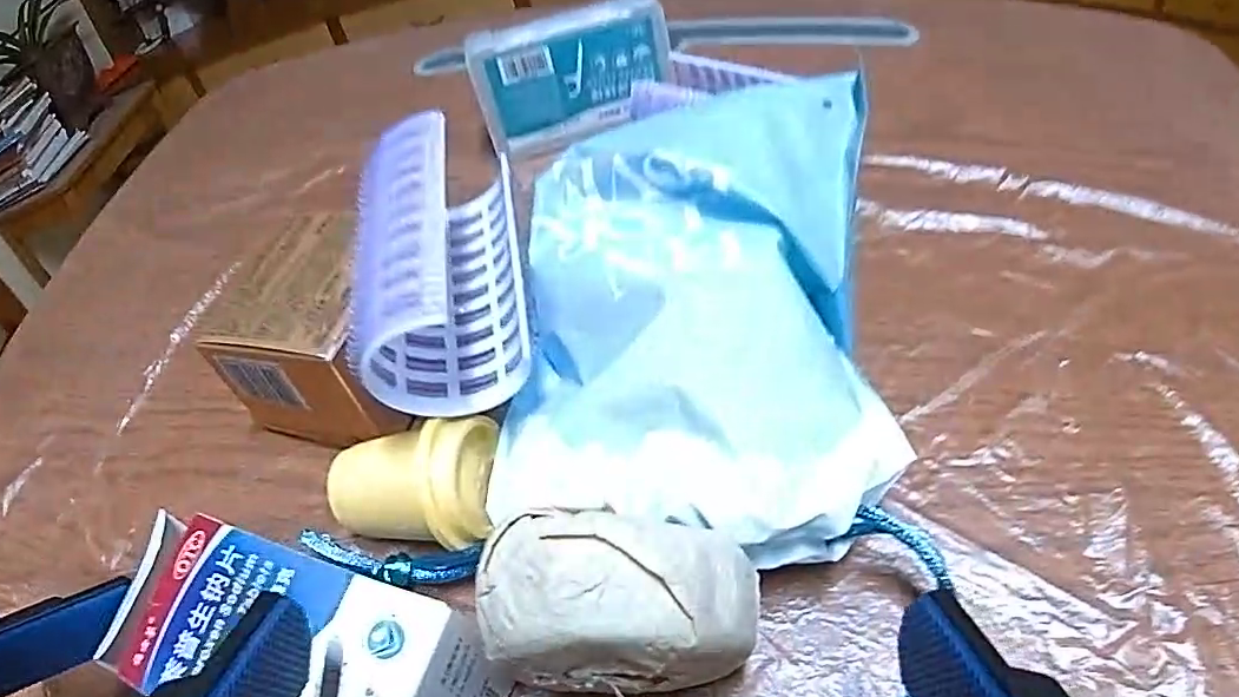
Question: Measured horizontally, which side edge of the photo is a shorter distance from the yellow paper cup: left or right?
Answer: Left.

Question: If the yellow paper cup is dragged toward the crumpled beige paper wad, which side of the yellow paper cup trails, right or left?
Answer: Left.

